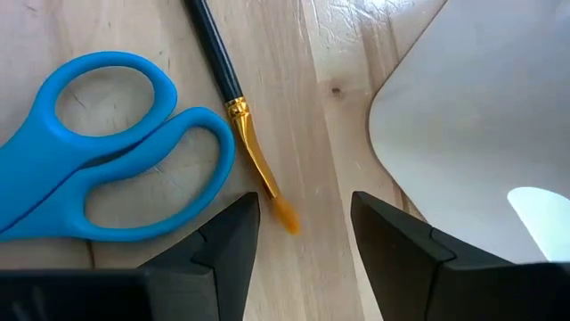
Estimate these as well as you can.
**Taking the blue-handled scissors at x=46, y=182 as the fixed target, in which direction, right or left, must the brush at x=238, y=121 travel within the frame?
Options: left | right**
left

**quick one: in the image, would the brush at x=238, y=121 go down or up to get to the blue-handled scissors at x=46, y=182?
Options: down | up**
down

